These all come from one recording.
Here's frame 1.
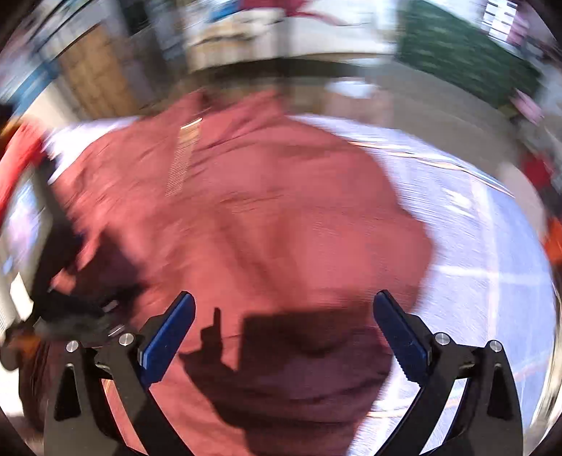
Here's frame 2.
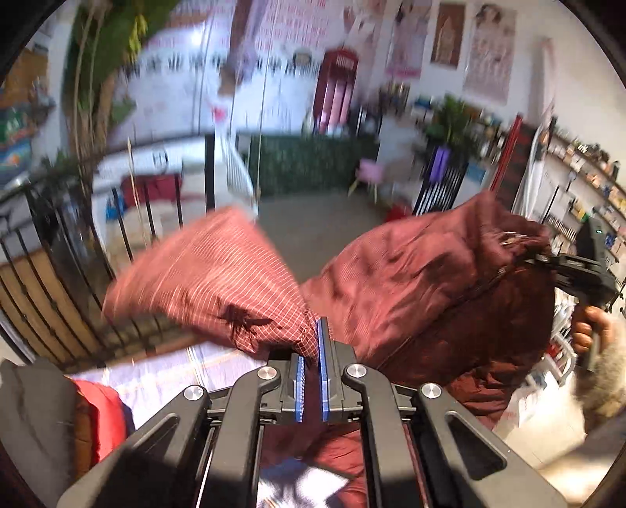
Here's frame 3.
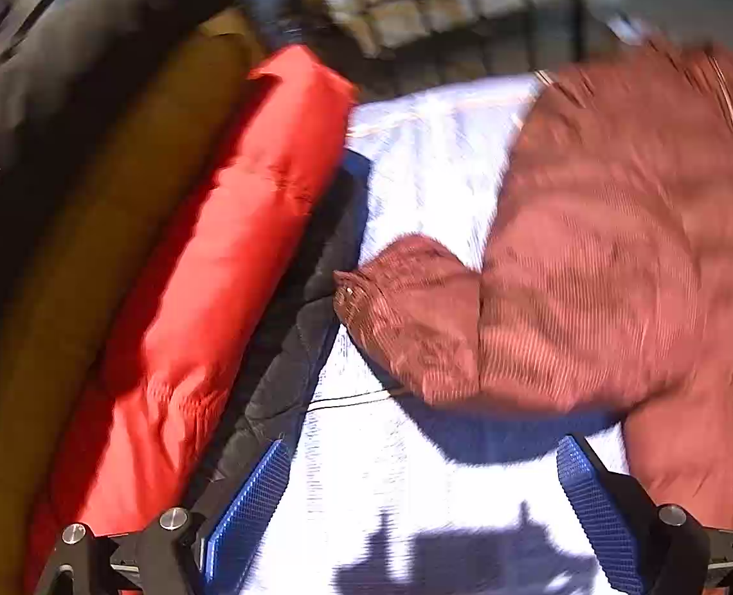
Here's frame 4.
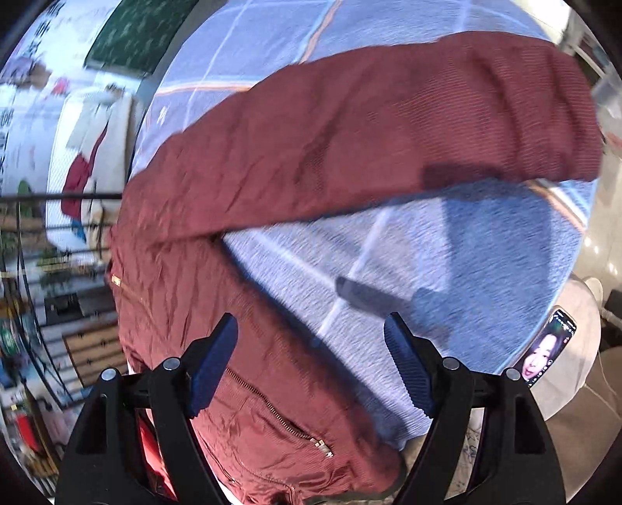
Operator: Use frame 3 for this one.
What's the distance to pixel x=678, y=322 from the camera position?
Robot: about 17.9 cm
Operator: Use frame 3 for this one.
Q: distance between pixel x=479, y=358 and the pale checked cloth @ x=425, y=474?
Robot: about 10.7 cm
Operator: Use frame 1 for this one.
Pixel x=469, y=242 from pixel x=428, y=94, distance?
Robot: about 163.9 cm
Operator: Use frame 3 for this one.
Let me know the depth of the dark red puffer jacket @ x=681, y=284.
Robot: about 18.5 cm
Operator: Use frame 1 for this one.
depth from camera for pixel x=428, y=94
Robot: about 116.6 cm
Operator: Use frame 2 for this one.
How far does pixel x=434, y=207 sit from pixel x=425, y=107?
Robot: about 120.3 cm
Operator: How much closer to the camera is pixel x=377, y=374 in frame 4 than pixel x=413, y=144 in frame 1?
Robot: 9.9 cm
